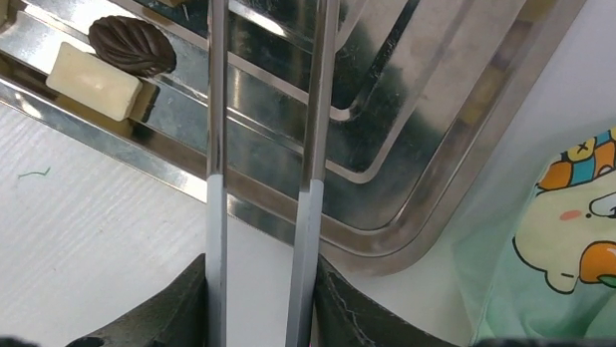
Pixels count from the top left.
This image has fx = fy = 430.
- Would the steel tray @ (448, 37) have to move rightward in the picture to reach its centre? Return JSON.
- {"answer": "no"}
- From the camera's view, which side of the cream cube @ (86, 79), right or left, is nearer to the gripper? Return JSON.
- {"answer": "right"}
